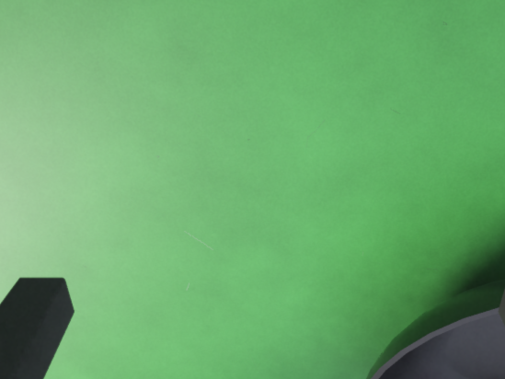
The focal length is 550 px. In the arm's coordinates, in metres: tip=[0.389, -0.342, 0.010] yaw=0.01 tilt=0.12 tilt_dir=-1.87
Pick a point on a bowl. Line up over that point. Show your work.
Bowl: at (454, 375)
Where the gripper would land: (296, 66)
Error right in the image ~ 0.088 m
Error up in the image ~ -0.176 m
Image right, in the arm's axes = (cos(yaw), sin(yaw)) = (cos(0.01), sin(0.01)) = (1.000, 0.010)
Image up, in the arm's axes = (-sin(yaw), cos(yaw)) = (-0.010, 1.000)
Move = error right * image right + error up * image up = 0.088 * (1.000, 0.010) + (-0.176) * (-0.010, 1.000) = (0.090, -0.175) m
Target = tip + move = (0.389, -0.342) + (0.090, -0.175) = (0.479, -0.517) m
Length of the move = sqrt(0.090**2 + (-0.175)**2) = 0.197 m
Lined up before moving (within 0.02 m)? 0.197 >= 0.02, so no
